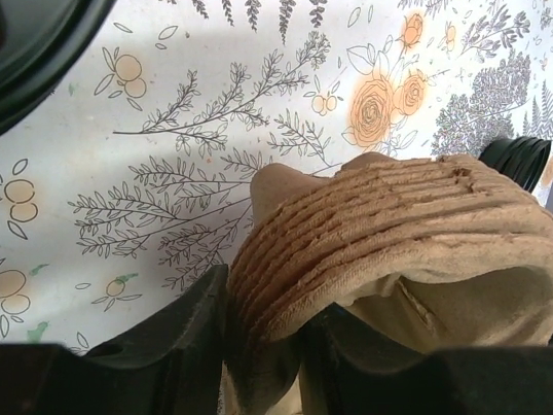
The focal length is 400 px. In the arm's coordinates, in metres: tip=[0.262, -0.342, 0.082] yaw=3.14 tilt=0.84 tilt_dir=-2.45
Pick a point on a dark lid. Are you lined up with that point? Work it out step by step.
Dark lid: at (4, 48)
Spot straight below the gripper: (178, 229)
Offset right in the image ≈ -0.057 m
Offset up in the image ≈ 0.078 m
Image right, in the arm's axes = (cos(yaw), sin(yaw)) = (cos(3.14), sin(3.14)) = (-1.000, 0.002)
Image up, in the arm's axes = (-sin(yaw), cos(yaw)) = (-0.002, -1.000)
Move = offset right × image right + offset up × image up = -0.057 × (-1.000, 0.002) + 0.078 × (-0.002, -1.000) = (0.057, -0.078) m
Target = tip + move = (0.262, -0.342) + (0.057, -0.078) = (0.319, -0.420) m
Length of the move = √(0.057² + (-0.078)²) = 0.097 m
Lined up (within 0.02 m)? 0.097 ≥ 0.02, so no
